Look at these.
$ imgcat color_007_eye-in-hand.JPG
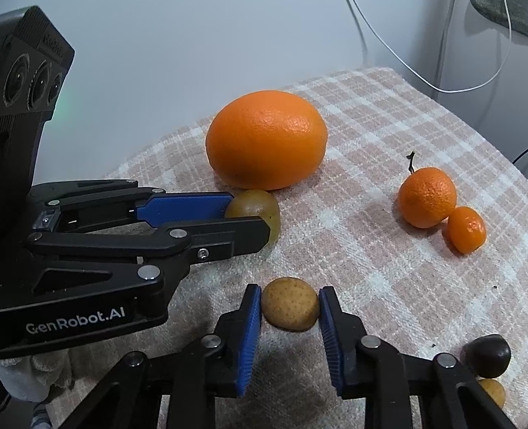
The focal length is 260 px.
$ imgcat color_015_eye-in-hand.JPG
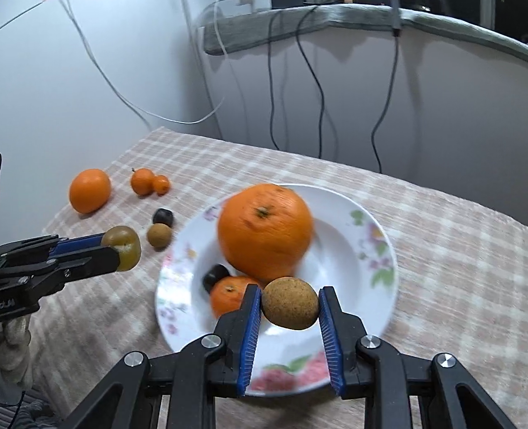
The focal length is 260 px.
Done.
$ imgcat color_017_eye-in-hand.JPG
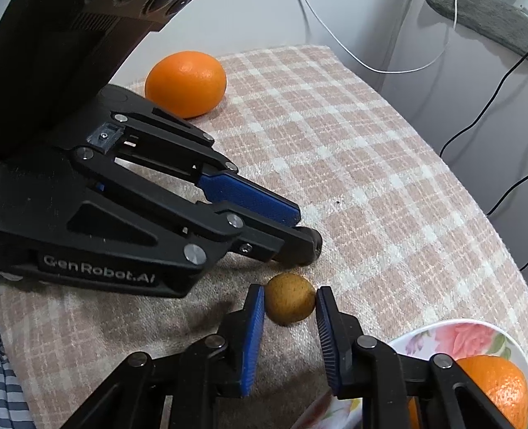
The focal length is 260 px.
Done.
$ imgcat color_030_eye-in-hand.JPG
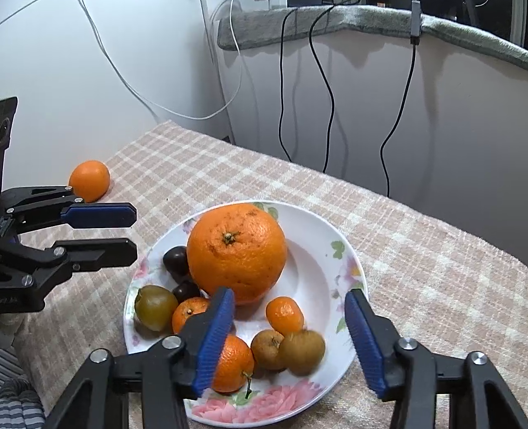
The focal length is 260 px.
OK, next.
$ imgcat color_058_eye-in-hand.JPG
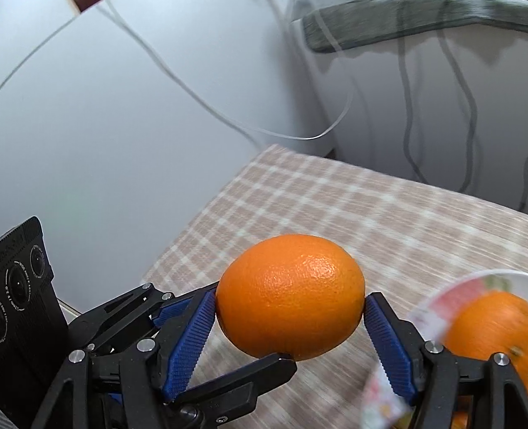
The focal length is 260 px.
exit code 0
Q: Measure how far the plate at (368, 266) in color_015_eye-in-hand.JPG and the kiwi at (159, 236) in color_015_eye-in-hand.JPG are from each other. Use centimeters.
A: 19.6 centimeters.
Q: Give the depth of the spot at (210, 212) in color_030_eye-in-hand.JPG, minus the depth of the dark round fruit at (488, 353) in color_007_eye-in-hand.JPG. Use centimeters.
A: 11.4 centimeters.
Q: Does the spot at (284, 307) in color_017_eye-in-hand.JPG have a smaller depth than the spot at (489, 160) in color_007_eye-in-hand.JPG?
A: Yes.
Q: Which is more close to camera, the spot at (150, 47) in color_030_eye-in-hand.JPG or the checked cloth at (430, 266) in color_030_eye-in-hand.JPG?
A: The checked cloth at (430, 266) in color_030_eye-in-hand.JPG.
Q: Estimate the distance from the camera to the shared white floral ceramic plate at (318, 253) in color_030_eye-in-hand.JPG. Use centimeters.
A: 18.8 centimeters.
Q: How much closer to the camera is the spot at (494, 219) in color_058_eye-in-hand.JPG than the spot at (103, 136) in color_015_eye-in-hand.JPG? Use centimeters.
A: 25.2 centimeters.
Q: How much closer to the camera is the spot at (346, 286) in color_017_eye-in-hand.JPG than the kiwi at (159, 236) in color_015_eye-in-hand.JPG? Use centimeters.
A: 10.6 centimeters.
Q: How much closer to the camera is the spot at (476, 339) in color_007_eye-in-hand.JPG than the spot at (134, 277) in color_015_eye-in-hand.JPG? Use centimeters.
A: 14.8 centimeters.
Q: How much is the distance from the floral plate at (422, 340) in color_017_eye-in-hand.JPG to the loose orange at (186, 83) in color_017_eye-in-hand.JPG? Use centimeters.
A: 23.3 centimeters.
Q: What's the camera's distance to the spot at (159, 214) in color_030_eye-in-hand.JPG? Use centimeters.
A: 28.8 centimeters.
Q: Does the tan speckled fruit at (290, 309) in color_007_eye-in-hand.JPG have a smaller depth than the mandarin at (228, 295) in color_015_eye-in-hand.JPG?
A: Yes.
